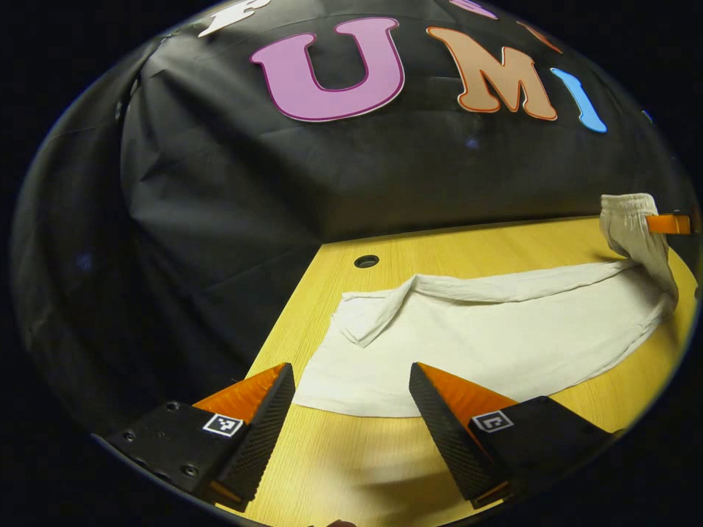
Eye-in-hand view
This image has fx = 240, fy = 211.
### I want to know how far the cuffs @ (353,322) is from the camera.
About 325 mm

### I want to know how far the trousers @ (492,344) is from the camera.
About 224 mm

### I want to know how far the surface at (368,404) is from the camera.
About 197 mm

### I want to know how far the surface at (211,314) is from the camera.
About 585 mm

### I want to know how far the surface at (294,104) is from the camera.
About 358 mm

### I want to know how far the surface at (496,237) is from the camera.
About 473 mm

